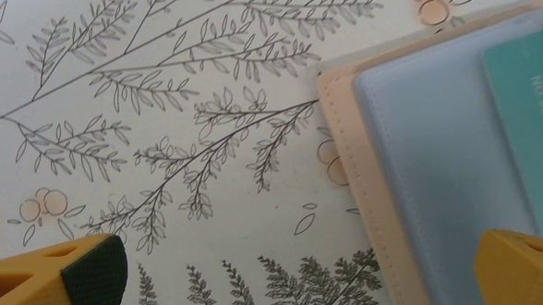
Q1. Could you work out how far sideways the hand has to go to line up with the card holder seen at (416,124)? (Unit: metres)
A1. right by 0.039 metres

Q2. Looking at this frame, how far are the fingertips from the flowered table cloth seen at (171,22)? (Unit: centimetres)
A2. 9.2 centimetres

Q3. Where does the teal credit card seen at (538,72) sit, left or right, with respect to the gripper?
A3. right

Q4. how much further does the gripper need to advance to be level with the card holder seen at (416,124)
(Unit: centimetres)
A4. 3.8 centimetres

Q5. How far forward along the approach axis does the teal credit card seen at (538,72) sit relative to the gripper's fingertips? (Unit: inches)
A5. 1.4 inches

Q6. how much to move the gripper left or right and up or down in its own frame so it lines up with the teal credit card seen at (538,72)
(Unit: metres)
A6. right by 0.072 metres and up by 0.037 metres

